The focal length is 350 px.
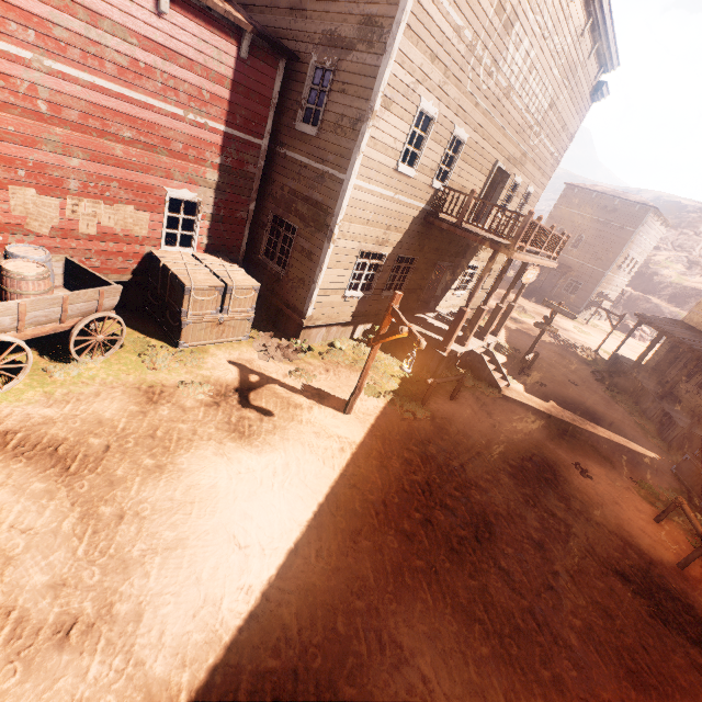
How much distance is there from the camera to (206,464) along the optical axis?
247 inches

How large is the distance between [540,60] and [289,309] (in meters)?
11.6

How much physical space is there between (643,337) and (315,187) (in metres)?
42.8

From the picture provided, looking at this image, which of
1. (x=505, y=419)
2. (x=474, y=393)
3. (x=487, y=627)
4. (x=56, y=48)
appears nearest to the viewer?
(x=487, y=627)

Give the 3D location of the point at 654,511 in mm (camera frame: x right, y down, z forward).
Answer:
(8641, 4578, 10000)

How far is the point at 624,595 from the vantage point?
23.1ft

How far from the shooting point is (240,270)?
995cm

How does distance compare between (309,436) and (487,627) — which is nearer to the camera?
(487,627)

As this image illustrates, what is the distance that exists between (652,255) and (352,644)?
71.3 m

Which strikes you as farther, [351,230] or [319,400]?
[351,230]

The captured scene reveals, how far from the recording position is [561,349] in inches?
897

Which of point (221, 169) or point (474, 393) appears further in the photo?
point (474, 393)

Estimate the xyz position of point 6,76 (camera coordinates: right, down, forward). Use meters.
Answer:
(-5.89, -4.69, 5.99)

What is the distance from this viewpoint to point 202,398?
7641 mm

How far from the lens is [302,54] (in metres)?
9.14

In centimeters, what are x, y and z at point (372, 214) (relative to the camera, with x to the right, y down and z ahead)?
(61, -387, 995)

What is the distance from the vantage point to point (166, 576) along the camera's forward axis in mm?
4609

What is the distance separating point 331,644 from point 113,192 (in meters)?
9.60

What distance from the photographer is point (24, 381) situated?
6.43 metres

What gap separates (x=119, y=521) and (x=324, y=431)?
13.6 feet

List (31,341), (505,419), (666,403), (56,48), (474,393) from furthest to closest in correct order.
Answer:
(666,403) → (474,393) → (505,419) → (31,341) → (56,48)

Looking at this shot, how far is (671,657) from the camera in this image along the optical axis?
20.3 feet

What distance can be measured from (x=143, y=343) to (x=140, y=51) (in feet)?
19.7
